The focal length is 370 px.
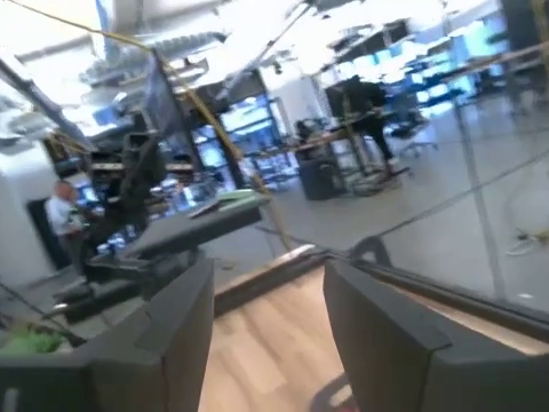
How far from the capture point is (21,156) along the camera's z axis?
14.013 feet

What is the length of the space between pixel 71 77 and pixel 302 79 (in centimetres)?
296.9

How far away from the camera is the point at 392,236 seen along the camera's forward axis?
3194mm

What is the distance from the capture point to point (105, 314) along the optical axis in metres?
1.080

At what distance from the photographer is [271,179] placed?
17.532 feet

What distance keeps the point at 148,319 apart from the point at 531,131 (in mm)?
5333

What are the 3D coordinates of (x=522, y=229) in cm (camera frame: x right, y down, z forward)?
(159.7, 15.3, 254.6)

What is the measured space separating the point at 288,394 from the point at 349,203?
13.665ft

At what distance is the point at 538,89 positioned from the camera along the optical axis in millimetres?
4498

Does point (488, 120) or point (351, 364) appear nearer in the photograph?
point (351, 364)

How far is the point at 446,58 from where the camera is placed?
4.892m

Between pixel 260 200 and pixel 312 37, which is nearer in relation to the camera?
pixel 260 200

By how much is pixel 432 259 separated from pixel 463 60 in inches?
122.05

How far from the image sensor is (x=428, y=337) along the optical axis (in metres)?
0.065

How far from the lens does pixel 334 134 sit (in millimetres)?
4967

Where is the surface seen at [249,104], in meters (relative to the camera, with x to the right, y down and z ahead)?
(-0.354, -1.411, 5.174)

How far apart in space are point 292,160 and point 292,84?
1.041 m

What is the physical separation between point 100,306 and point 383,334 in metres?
1.205

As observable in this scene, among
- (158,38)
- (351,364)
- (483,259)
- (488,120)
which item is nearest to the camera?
(351,364)

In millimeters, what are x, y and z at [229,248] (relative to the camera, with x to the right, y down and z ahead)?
(-556, 519, 4463)

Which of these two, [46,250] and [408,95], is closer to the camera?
[46,250]

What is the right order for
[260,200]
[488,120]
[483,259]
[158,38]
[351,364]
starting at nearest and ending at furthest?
[351,364]
[260,200]
[483,259]
[158,38]
[488,120]

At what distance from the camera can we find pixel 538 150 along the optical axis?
3887mm
